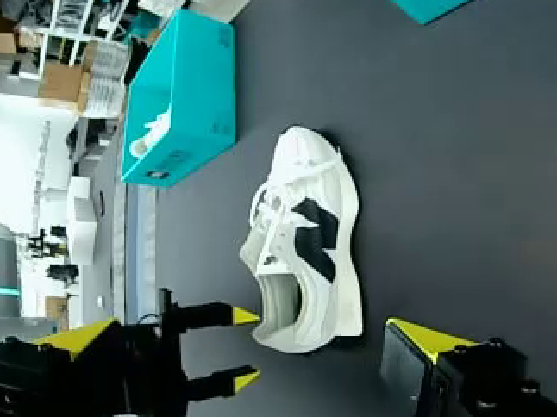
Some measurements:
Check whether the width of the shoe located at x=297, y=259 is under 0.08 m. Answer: nope
